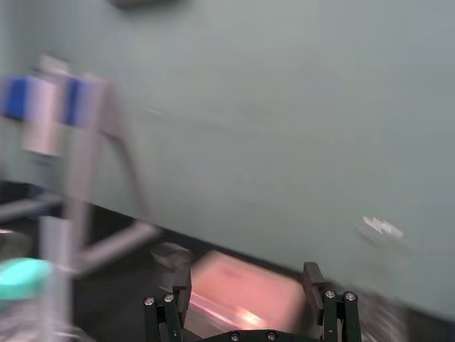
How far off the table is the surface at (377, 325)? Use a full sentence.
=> Relative to the table, the height of the surface at (377, 325) is 6.2 cm.
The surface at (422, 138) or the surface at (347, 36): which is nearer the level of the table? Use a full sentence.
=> Of the surface at (422, 138) and the surface at (347, 36), the surface at (422, 138) is lower.
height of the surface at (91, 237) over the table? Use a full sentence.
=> Relative to the table, the height of the surface at (91, 237) is 0.0 cm.
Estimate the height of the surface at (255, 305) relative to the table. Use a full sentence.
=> The surface at (255, 305) is 5.1 cm above the table.
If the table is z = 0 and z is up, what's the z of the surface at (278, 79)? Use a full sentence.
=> Measured up from the table, the surface at (278, 79) is at 27.3 cm.
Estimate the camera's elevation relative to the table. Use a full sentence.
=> The camera is 26.7 cm above the table.
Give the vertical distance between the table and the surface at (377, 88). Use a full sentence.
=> The surface at (377, 88) is 26.0 cm above the table.
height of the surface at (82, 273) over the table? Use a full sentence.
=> Relative to the table, the height of the surface at (82, 273) is 0.0 cm.
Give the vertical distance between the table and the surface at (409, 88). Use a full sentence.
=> The surface at (409, 88) is 26.1 cm above the table.
